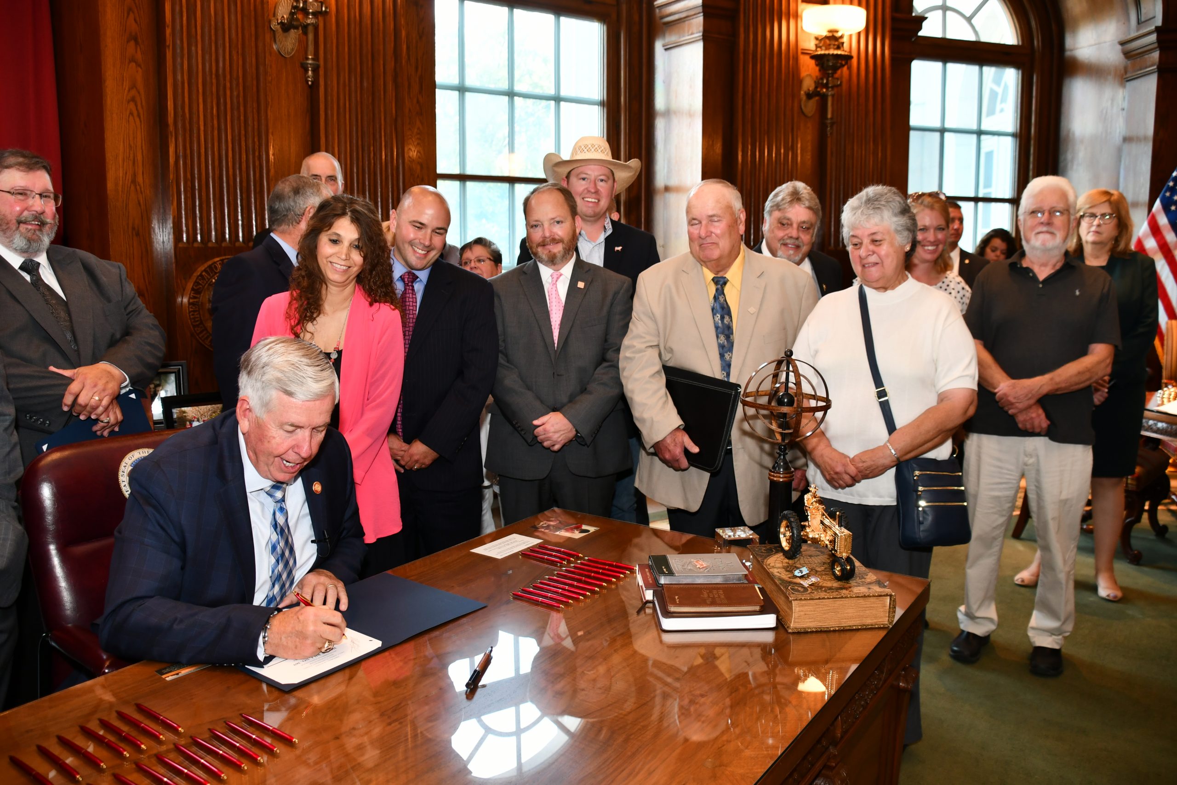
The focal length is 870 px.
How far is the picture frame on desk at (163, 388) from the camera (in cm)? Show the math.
Edge pixels: (162, 364), (165, 427)
Physical size across the line of sight: about 27.8 cm
Size in pixels = sqrt((165 - 162)^2 + (427 - 364)^2) = 63 px
Depth = focal length * physical size / size in pixels = 870 * 27.8 / 63 = 383.9 cm
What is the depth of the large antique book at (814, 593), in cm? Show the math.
Edge pixels: (762, 586), (886, 582)
Physical size across the line of sight: about 25.8 cm
Size in pixels = sqrt((886 - 762)^2 + (586 - 582)^2) = 124 px
Depth = focal length * physical size / size in pixels = 870 * 25.8 / 124 = 181.0 cm
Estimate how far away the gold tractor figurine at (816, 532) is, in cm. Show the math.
Edge pixels: (811, 485), (847, 580)
Physical size across the line of sight: about 23.2 cm
Size in pixels = sqrt((847 - 811)^2 + (580 - 485)^2) = 102 px
Depth = focal length * physical size / size in pixels = 870 * 23.2 / 102 = 197.9 cm
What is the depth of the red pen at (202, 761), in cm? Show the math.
Edge pixels: (174, 746), (226, 778)
Physical size across the line of sight: about 8.9 cm
Size in pixels = sqrt((226 - 174)^2 + (778 - 746)^2) = 61 px
Depth = focal length * physical size / size in pixels = 870 * 8.9 / 61 = 126.9 cm
